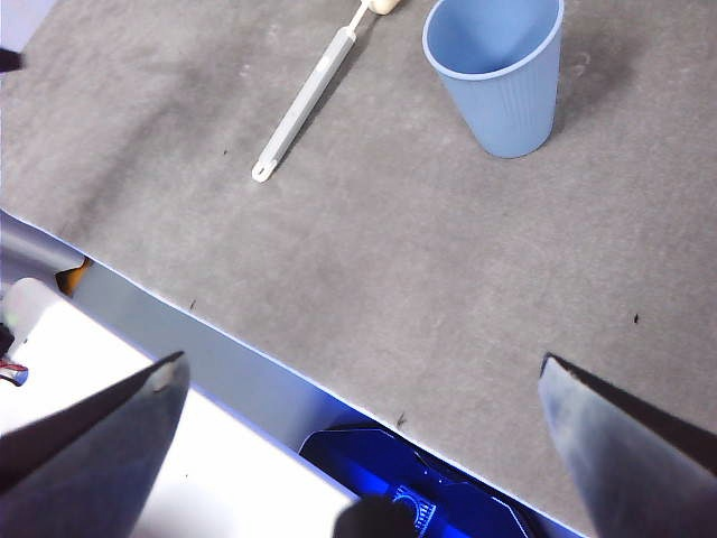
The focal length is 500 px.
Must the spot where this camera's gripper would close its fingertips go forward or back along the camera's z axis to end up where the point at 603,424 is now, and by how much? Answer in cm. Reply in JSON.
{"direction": "back", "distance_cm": 2.9}

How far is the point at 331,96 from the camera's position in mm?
475

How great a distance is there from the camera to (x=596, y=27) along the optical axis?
1.278ft

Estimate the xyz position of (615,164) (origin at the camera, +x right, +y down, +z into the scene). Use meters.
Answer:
(0.170, -0.071, 0.348)

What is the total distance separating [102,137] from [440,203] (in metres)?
0.432

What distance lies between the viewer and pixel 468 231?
374 mm

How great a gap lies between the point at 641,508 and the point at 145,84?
648mm

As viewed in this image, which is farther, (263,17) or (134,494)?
(263,17)

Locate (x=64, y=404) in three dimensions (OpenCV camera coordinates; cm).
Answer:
(-28.2, 12.7, 47.2)

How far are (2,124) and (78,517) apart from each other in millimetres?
798

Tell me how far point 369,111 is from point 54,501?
1.356 feet

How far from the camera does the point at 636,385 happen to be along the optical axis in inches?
11.72

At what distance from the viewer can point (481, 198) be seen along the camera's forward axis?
379mm

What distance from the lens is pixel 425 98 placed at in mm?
432

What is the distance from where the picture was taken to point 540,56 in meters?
0.281

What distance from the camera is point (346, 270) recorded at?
40.2 centimetres

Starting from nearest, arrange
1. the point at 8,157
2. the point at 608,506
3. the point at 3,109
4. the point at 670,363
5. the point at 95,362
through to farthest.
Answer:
the point at 608,506
the point at 670,363
the point at 95,362
the point at 8,157
the point at 3,109

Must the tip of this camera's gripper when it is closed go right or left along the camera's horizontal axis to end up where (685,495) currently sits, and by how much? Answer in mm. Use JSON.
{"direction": "right", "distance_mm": 52}

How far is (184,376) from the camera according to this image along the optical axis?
124 mm

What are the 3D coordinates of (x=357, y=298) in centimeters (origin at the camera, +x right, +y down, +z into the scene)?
(-0.7, 2.4, 39.0)

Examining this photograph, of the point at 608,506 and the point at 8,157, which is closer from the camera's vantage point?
the point at 608,506

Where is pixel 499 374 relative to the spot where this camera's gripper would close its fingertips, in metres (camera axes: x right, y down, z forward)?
(0.086, 0.044, 0.196)

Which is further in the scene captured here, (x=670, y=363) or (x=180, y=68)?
(x=180, y=68)

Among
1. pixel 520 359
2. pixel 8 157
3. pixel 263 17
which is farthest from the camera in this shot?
pixel 8 157

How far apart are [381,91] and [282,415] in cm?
101.7

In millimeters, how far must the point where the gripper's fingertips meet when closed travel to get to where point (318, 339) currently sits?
262

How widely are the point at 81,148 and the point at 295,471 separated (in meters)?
0.470
